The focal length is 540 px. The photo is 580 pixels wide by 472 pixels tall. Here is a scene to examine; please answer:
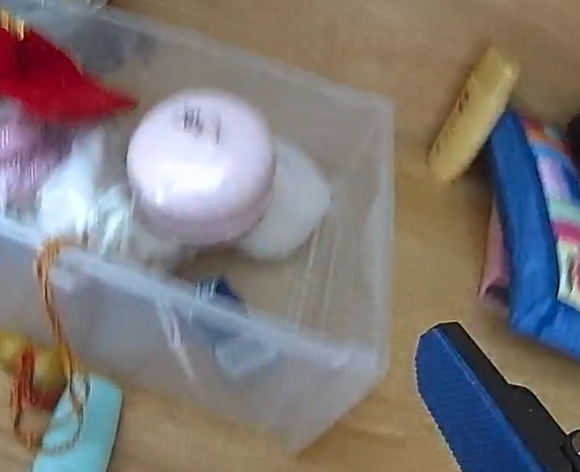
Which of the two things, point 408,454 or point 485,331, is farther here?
point 485,331

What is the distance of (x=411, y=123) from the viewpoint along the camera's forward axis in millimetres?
412

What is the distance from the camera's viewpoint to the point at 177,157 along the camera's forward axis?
201 mm

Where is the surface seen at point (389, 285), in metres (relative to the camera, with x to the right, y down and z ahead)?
(0.035, 0.018, 0.188)

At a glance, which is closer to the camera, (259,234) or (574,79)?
(259,234)

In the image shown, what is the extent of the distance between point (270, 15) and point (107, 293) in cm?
27.2

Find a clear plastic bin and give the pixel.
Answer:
(336, 208)

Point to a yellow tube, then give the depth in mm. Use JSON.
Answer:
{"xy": [473, 115], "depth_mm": 349}

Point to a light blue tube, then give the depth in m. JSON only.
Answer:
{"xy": [71, 464], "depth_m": 0.166}

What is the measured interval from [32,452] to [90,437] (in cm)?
2.5

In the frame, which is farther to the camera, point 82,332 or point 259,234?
point 259,234

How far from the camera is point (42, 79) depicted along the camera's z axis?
0.21m

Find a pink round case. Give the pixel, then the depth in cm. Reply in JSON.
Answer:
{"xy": [199, 155], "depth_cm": 20.1}

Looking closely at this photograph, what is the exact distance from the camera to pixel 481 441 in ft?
0.28

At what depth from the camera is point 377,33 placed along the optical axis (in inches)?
14.50

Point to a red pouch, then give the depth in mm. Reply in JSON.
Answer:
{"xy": [45, 84], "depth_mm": 206}

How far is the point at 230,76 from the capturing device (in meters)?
0.28

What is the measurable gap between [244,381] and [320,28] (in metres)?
0.27

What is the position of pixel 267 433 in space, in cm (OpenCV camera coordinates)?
(-0.7, 8.1, 21.4)

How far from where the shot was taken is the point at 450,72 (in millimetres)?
381

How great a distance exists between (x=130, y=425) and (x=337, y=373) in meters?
0.09

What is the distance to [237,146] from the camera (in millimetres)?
206
